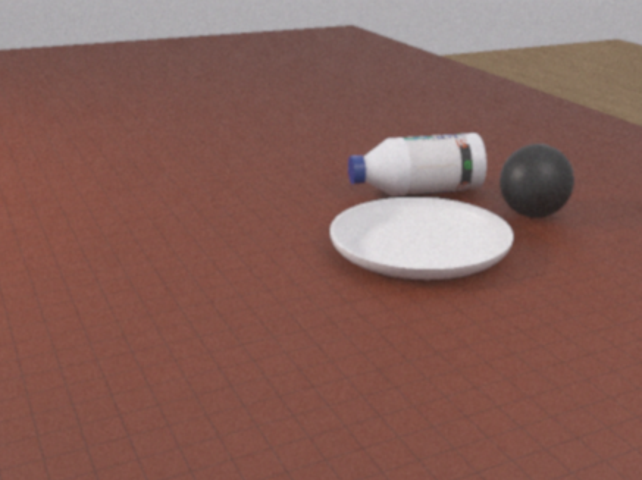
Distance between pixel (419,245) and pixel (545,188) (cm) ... 13.9
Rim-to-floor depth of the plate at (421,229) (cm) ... 1.7
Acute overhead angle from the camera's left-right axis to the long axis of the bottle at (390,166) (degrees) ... 11
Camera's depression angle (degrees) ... 24
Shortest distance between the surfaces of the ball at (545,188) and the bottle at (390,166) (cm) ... 3.1
